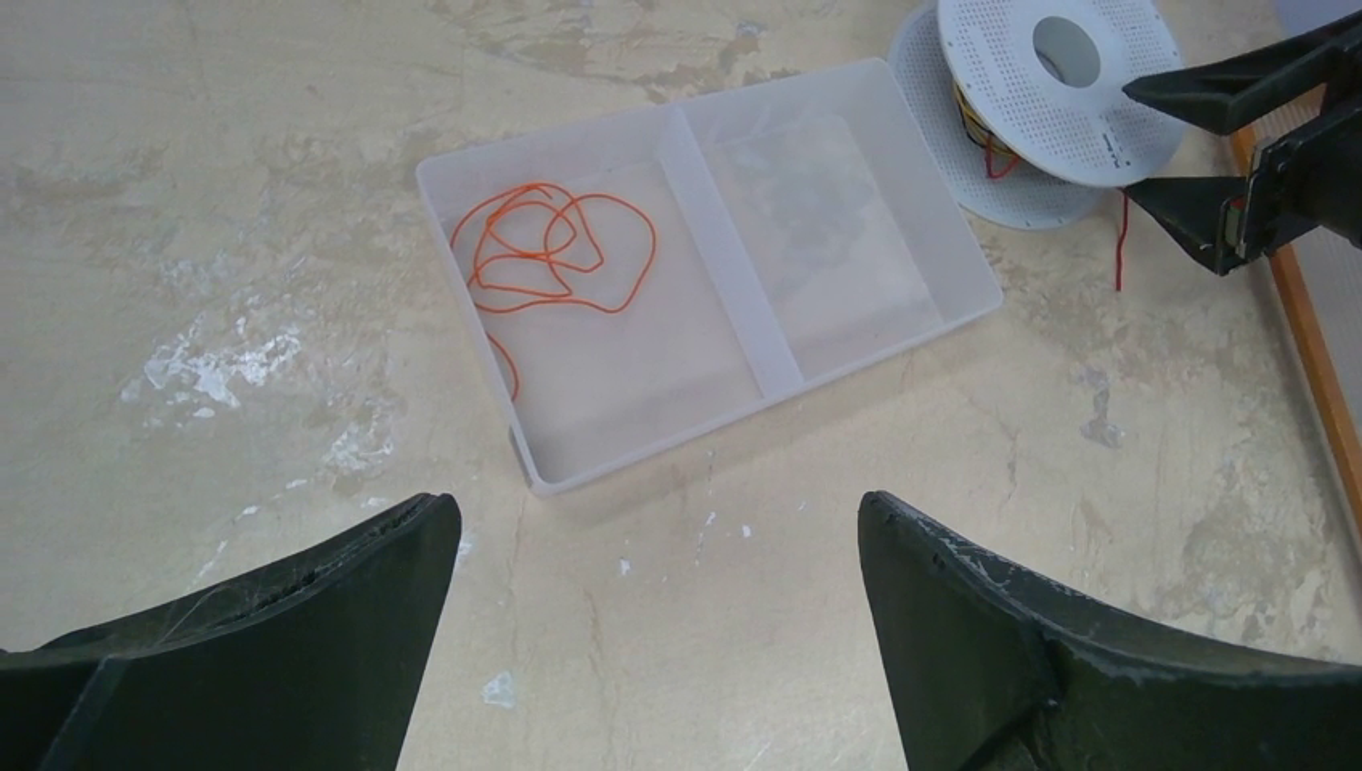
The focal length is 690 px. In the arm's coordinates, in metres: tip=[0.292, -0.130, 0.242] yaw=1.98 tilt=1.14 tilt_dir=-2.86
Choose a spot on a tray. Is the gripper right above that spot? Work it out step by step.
Tray: at (837, 227)
Where the gripper would land: (562, 561)
Gap right in the image ~ 0.165 m
Gap up in the image ~ 0.215 m
Image right, in the arm's axes = (cos(yaw), sin(yaw)) = (cos(1.98), sin(1.98)) = (-0.398, 0.917)
Image up, in the arm's axes = (-sin(yaw), cos(yaw)) = (-0.917, -0.398)
Move = gap right * image right + gap up * image up = 0.165 * (-0.398, 0.917) + 0.215 * (-0.917, -0.398) = (-0.263, 0.066) m
Target = tip + move = (0.292, -0.130) + (-0.263, 0.066) = (0.029, -0.064) m
Distance to move = sqrt((-0.263)**2 + 0.066**2) = 0.271 m
Lined up (within 0.02 m)? 0.271 >= 0.02, so no
